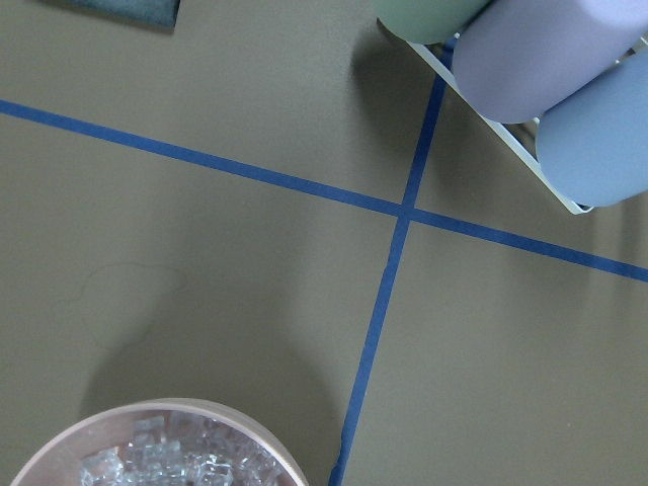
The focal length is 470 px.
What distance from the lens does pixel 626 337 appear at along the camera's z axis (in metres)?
0.364

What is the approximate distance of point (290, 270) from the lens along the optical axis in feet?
1.201

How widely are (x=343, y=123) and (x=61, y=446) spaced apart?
0.291 meters

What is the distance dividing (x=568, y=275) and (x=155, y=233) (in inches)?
12.79

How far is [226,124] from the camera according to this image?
37.0 cm

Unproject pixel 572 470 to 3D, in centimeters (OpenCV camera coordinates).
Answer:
(19.1, 17.7, 36.1)

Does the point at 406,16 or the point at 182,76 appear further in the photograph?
the point at 182,76

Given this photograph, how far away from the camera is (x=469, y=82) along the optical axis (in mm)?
297

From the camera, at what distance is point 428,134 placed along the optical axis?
0.369 meters

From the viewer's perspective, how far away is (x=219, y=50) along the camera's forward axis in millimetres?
371

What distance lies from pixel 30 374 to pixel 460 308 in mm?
339

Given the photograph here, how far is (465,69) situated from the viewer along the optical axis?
0.968 feet

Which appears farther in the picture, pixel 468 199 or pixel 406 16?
pixel 468 199

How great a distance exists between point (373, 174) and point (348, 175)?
1.9 centimetres

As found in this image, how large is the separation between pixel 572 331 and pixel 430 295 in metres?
0.114

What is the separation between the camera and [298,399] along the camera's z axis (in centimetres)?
36.3

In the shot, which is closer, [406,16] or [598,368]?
[406,16]

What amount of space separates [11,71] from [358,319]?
339 mm

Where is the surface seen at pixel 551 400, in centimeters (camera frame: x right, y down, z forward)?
(17.5, 12.3, 36.3)

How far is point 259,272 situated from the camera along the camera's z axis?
1.201ft

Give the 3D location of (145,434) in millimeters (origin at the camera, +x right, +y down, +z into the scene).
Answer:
(-126, 135, 327)
